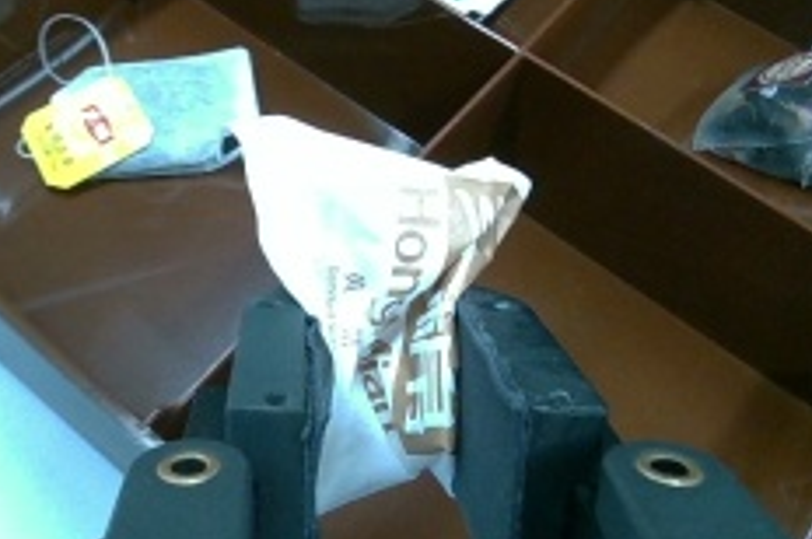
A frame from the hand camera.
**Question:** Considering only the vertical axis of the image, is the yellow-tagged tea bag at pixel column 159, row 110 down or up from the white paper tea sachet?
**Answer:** up

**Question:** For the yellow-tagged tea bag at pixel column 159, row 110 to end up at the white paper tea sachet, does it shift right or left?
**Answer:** right

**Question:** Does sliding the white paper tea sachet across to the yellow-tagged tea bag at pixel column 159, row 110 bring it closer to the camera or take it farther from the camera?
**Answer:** farther

